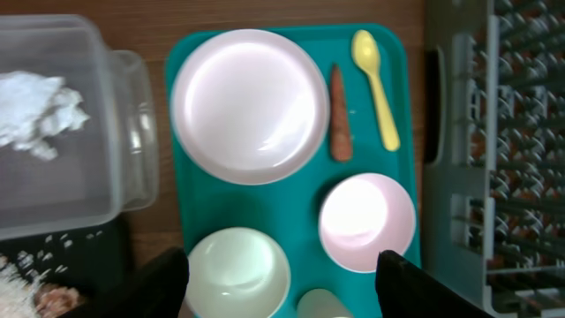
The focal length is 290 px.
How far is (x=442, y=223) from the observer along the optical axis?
1.208 ft

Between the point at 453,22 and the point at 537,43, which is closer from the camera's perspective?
the point at 453,22

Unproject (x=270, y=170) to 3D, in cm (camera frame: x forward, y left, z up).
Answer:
(36.8, 1.6, -1.3)

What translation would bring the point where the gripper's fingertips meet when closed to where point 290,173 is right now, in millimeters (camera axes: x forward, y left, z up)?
(262, -10, 17)

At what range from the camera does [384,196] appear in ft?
1.19

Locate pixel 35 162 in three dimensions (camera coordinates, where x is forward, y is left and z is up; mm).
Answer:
(337, 293, -4)

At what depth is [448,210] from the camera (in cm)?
35.8

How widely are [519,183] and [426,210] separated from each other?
13.9 centimetres

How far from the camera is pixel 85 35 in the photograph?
27.2cm

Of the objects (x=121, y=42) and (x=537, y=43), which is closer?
(x=121, y=42)

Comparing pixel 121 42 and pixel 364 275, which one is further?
pixel 364 275

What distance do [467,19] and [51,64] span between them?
1.574ft

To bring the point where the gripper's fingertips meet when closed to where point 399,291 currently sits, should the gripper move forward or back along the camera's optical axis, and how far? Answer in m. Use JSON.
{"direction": "back", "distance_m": 0.018}

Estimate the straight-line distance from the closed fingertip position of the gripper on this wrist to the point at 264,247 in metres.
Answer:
0.28

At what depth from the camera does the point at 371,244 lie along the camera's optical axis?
1.210ft

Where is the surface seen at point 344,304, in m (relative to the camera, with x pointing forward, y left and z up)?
(0.393, -0.085, -0.199)

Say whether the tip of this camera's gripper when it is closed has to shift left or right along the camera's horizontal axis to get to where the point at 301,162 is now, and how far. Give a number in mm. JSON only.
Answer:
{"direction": "right", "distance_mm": 24}

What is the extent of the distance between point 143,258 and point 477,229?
0.40 meters

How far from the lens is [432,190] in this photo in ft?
1.26

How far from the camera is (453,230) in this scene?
1.148ft

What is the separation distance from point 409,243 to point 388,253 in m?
0.31

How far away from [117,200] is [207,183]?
0.12 meters

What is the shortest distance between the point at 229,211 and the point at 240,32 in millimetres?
221

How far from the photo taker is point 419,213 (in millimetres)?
404

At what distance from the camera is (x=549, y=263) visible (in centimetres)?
40.8
